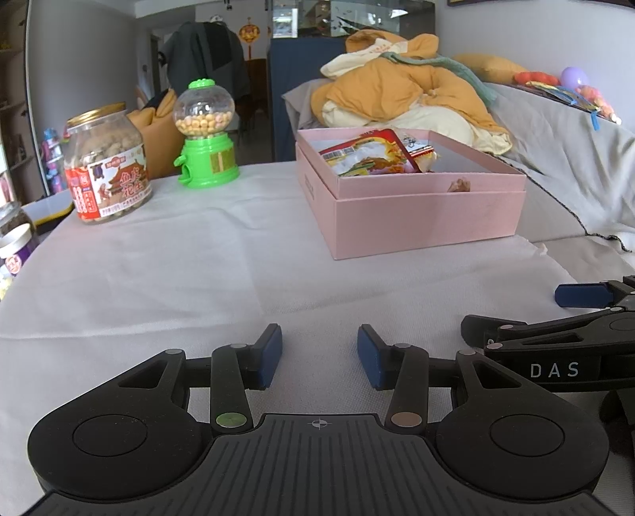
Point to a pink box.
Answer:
(429, 216)

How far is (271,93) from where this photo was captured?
4.460 feet

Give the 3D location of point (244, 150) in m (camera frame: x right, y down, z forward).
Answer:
(-0.688, -1.042, 2.575)

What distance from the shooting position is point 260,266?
224mm

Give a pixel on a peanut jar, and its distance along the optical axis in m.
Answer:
(107, 167), 0.271 m

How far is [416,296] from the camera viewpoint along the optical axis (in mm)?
195

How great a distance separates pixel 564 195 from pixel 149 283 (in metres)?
0.924

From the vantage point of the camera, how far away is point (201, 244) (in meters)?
0.251

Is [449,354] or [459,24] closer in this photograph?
[449,354]

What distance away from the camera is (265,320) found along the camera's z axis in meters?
0.178

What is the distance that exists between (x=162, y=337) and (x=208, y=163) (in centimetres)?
27.0

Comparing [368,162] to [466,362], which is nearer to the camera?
[466,362]

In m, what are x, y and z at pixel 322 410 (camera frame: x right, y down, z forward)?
(0.002, 0.071, 0.130)

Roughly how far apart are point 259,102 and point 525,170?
2.391 m

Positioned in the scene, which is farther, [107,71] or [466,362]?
[107,71]

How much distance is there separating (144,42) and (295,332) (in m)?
5.857

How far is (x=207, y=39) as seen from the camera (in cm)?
99.6

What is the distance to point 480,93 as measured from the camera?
0.827 m

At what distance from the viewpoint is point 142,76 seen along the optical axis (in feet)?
11.658

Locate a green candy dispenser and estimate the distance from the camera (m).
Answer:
(206,135), 0.350 m
